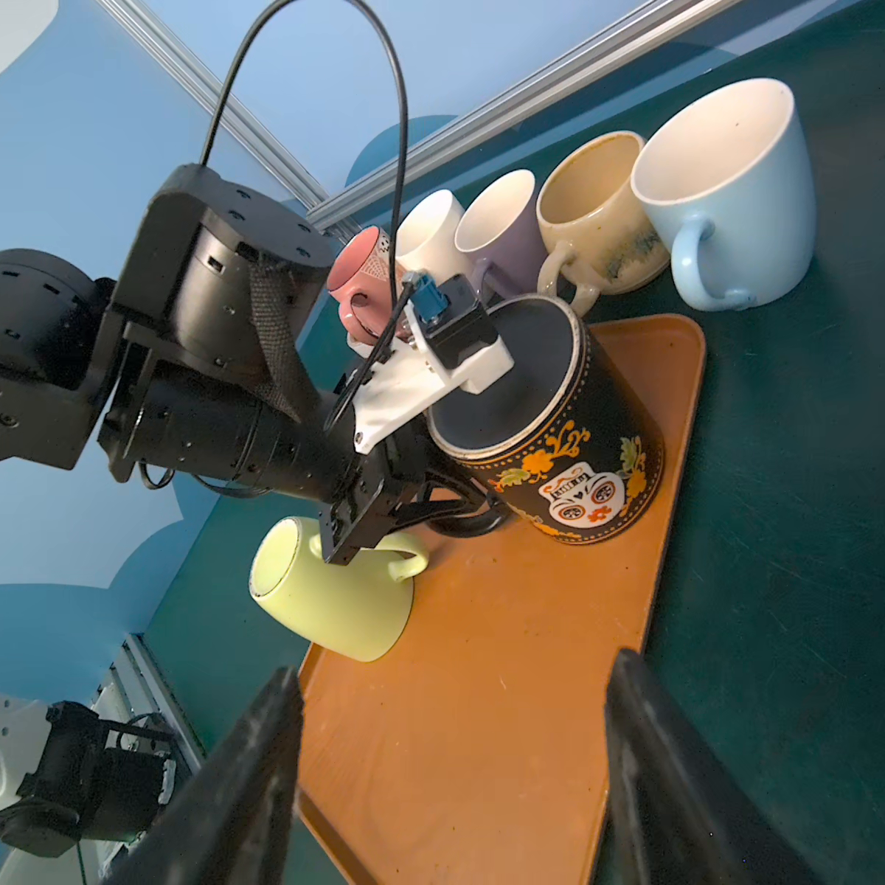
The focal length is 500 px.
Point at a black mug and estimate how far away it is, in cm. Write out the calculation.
Pixel: (575, 459)
Edge pixels: (498, 495), (611, 360)
Size in pixels = sqrt((611 - 498)^2 + (495 - 360)^2) = 176 px
True size ≈ 8.8 cm
Distance from the camera = focal length * true size / size in pixels = 500 * 8.8 / 176 = 25.0 cm
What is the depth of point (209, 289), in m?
0.203
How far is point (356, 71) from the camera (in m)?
0.647
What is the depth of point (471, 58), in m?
0.587
